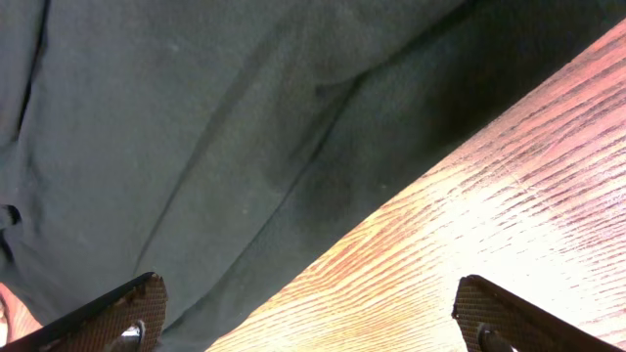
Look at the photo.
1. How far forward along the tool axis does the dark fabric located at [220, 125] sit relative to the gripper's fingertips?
106 millimeters more.
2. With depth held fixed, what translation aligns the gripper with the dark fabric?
Approximately 52 millimeters to the left and 21 millimeters up.
